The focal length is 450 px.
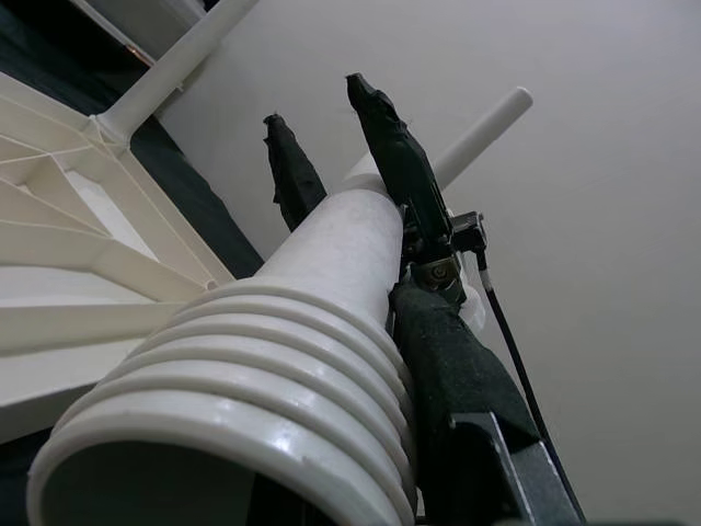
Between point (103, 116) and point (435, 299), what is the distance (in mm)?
433

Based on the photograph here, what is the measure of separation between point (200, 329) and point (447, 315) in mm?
40

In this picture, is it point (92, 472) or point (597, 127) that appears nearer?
point (92, 472)

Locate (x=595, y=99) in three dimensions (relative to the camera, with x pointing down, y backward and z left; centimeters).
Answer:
(-24.3, -65.7, -36.3)

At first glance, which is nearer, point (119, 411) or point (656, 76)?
point (119, 411)

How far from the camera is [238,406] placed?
5.0 cm

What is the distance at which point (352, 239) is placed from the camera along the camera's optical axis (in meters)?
0.101

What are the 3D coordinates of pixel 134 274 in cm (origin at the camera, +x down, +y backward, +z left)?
(0.9, -29.5, 14.7)

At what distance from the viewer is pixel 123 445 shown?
64 millimetres

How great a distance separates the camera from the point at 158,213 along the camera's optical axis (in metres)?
0.380

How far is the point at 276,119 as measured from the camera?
0.698ft

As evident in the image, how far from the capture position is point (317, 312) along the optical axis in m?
0.062

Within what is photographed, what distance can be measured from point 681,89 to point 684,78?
1.6 cm

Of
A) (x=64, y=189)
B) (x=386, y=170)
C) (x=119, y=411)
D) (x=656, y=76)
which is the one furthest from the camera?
(x=656, y=76)

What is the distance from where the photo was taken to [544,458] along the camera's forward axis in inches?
2.16

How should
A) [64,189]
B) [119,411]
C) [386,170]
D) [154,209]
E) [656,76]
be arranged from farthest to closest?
[656,76] → [154,209] → [64,189] → [386,170] → [119,411]

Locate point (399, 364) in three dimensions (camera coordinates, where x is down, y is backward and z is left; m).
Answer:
(0.015, -0.066, -0.007)

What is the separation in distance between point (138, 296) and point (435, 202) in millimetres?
225

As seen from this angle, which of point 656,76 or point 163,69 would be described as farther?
point 656,76

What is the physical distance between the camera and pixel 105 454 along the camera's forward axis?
6.3 cm

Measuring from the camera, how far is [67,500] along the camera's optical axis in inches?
2.39

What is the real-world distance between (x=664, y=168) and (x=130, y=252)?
0.689m

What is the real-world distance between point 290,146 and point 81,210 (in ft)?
0.555
